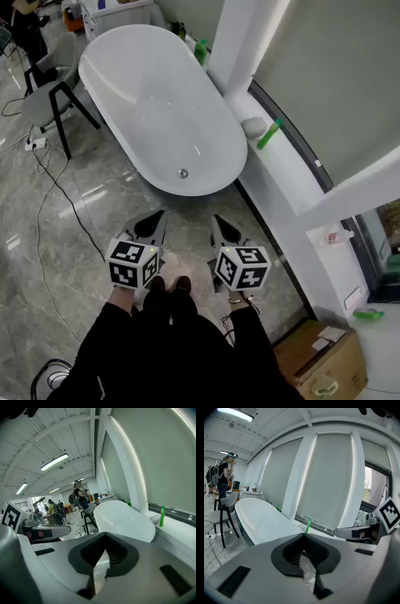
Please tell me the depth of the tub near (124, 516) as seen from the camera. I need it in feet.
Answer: 4 feet.
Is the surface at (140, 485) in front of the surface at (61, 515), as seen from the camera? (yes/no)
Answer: Yes.
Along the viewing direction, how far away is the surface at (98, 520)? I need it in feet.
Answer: 3 feet.
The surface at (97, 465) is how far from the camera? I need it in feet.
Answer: 8 feet.
